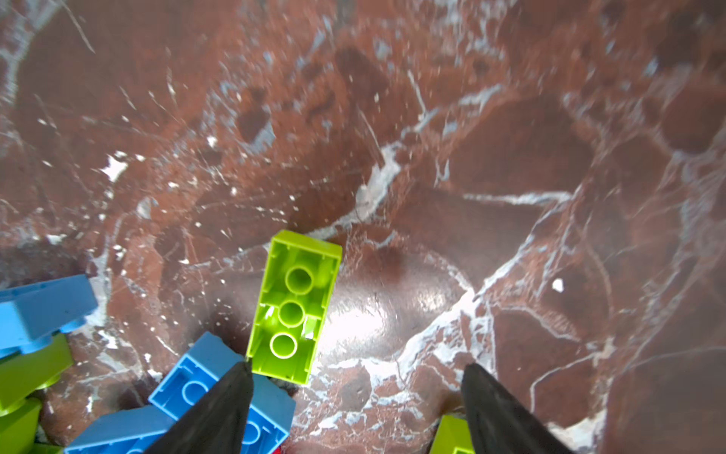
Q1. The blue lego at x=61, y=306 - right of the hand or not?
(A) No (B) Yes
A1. (A) No

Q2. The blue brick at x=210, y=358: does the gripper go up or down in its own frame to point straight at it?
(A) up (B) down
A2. (B) down

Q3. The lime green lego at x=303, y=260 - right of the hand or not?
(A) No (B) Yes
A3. (A) No

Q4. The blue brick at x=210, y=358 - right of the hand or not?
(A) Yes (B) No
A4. (B) No

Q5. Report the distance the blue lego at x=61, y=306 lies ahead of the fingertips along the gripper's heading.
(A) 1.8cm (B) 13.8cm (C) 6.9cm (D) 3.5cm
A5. (D) 3.5cm

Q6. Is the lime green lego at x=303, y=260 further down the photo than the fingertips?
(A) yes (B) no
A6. (B) no

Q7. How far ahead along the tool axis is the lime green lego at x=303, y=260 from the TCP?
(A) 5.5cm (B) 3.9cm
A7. (B) 3.9cm

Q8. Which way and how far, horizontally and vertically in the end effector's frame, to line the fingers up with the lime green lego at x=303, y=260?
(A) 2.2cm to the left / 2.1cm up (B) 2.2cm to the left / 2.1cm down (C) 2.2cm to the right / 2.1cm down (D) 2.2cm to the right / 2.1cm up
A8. (A) 2.2cm to the left / 2.1cm up

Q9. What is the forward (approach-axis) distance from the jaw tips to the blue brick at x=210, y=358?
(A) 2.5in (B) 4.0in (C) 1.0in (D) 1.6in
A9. (C) 1.0in

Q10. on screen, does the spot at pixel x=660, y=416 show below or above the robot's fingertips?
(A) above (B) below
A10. (B) below

